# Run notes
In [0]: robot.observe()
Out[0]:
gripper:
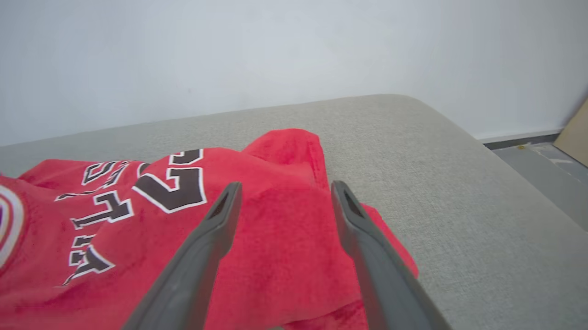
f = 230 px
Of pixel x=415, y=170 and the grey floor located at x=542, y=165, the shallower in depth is pixel x=415, y=170.
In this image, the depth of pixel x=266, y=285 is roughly 16.8 centimeters.
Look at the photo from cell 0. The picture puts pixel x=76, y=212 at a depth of 19.7 centimeters.
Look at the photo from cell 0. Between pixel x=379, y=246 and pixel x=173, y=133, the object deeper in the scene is pixel x=173, y=133.
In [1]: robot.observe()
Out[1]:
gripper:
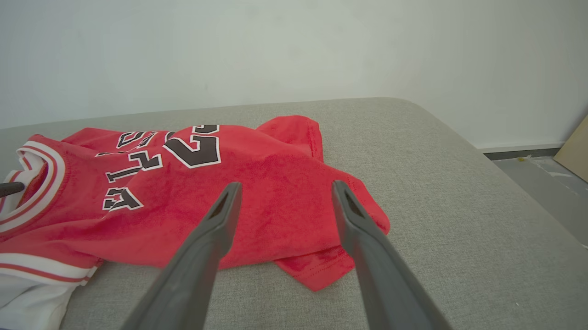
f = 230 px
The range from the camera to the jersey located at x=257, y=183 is 22.9 centimeters.
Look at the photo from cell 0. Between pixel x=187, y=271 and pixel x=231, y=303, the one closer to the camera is pixel x=187, y=271.
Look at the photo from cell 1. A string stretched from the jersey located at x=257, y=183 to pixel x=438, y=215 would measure 19.8 centimeters.
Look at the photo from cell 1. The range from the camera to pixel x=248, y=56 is 57.3 centimeters.
